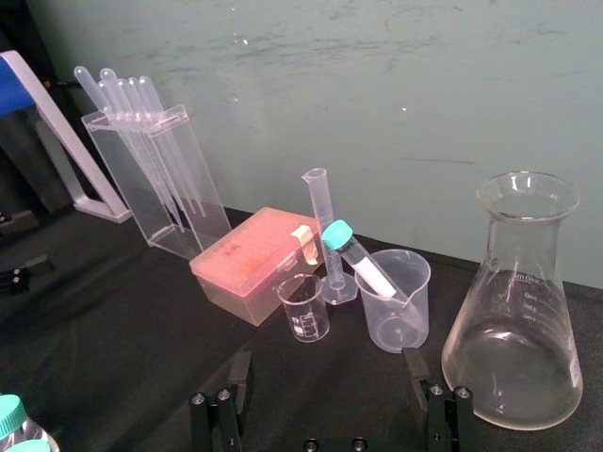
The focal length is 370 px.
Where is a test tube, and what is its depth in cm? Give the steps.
Pixel: (337, 235)
Endpoints: (329, 226), (389, 298)
Span in the image = √((389 − 329)² + (298 − 226)²) = 94 px
Physical span ≈ 7.1 cm
Depth = focal length × physical span / span in the image = 370 × 7.1 / 94 = 27.9 cm
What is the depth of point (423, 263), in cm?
28.0
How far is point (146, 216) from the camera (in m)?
0.52
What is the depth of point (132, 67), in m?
1.00
